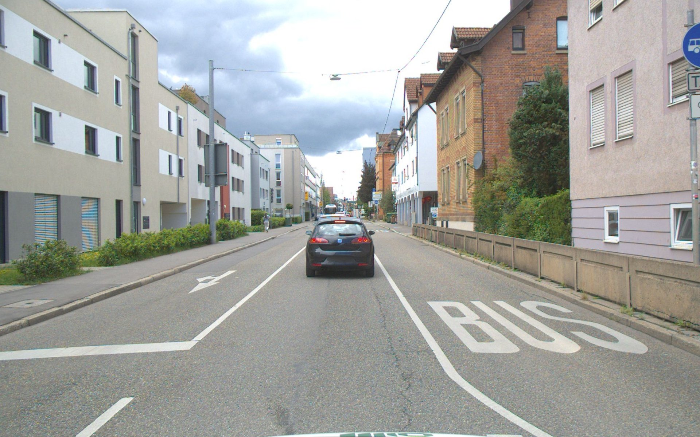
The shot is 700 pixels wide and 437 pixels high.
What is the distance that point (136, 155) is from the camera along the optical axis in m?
34.2

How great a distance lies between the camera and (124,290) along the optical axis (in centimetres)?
1304

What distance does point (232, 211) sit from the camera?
61264 mm

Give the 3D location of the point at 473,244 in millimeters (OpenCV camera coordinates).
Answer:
(4138, 995, 20720)

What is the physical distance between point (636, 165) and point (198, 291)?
967 centimetres

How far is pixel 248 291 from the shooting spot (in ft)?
40.3

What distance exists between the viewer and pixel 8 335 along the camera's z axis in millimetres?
8451

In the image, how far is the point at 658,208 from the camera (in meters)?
11.7

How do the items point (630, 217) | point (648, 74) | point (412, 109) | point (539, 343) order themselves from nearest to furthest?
point (539, 343), point (648, 74), point (630, 217), point (412, 109)

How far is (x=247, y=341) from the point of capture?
23.8 ft

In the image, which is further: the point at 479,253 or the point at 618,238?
the point at 479,253

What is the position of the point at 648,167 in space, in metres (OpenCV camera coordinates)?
(5.97, -0.92, 12.02)

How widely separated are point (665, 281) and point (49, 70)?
23.6 metres

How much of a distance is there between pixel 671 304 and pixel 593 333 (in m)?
1.19

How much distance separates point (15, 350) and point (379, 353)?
4.68 meters

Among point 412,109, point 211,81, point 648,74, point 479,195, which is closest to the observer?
point 648,74

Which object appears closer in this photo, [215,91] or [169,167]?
[215,91]

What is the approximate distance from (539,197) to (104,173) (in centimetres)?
2069

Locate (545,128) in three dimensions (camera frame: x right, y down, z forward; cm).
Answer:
(669, -289, 2071)

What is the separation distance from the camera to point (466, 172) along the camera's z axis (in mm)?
30737

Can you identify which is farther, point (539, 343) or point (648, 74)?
point (648, 74)

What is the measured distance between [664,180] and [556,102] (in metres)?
10.8

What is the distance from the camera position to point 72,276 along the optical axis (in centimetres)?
1501
